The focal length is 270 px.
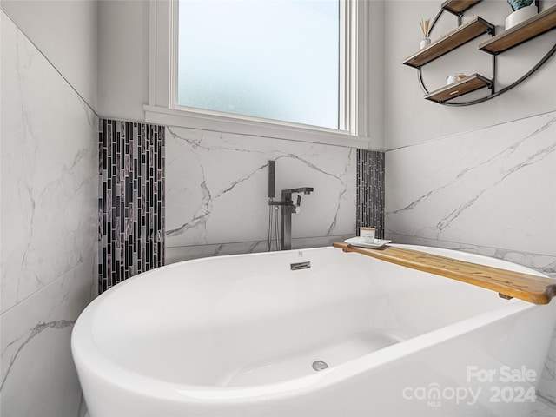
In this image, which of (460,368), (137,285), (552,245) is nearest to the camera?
(460,368)

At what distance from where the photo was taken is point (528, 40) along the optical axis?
50.7 inches

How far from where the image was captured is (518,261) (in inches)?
52.6

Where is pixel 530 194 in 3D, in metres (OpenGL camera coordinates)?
(1.19, 0.07, -1.29)

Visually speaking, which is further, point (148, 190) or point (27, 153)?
point (148, 190)

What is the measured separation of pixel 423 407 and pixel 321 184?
140 centimetres

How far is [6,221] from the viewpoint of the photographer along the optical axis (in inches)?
23.9

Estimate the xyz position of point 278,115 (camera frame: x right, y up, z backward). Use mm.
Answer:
(3, 614, -1817)

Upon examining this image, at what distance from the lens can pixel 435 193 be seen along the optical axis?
5.65 feet

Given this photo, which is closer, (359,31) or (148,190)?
(148,190)

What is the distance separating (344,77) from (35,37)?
5.82ft

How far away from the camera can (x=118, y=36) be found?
4.35 ft

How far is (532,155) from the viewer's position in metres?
1.29

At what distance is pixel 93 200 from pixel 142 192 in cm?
21

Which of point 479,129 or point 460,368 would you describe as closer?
point 460,368

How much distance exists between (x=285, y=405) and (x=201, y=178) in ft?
4.05

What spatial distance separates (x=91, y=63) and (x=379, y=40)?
6.24 feet

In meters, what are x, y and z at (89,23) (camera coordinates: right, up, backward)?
(-0.81, 0.79, -1.17)

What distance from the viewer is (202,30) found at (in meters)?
1.59

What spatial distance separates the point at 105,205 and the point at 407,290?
1.56 metres

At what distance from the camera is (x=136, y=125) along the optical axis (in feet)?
4.44

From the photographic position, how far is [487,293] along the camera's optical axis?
1138 mm

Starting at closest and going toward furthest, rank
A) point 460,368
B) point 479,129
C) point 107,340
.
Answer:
point 460,368 < point 107,340 < point 479,129
